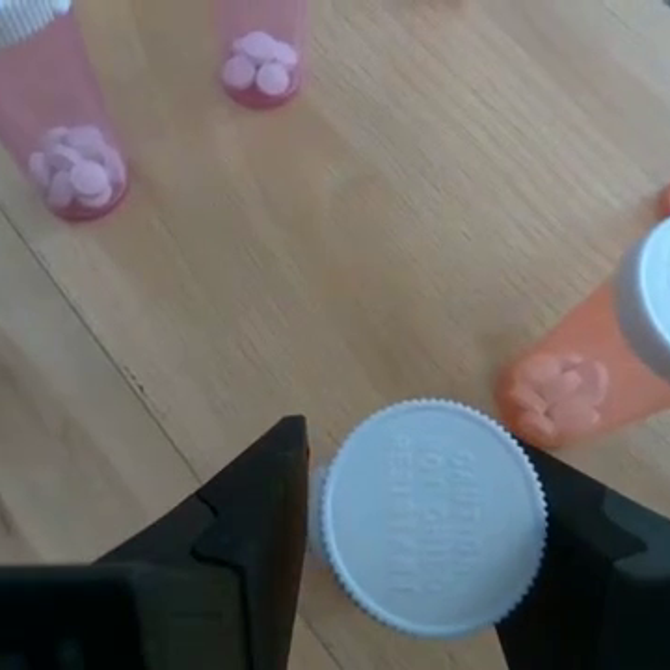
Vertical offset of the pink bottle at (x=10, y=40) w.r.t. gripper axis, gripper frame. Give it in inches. 2.6 inches up relative to the gripper axis.
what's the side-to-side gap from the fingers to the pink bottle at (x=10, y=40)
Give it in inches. From here, 2.4 inches to the left.
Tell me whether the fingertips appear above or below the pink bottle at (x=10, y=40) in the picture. The fingertips appear below the pink bottle at (x=10, y=40) in the picture.
